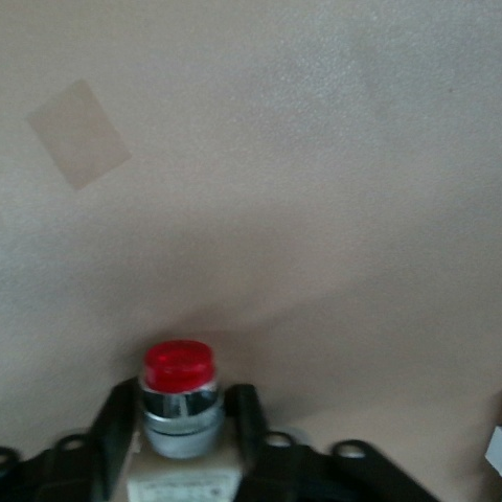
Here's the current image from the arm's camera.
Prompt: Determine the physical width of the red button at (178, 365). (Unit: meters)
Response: 0.022

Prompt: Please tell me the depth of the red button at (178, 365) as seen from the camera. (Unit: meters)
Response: 0.130

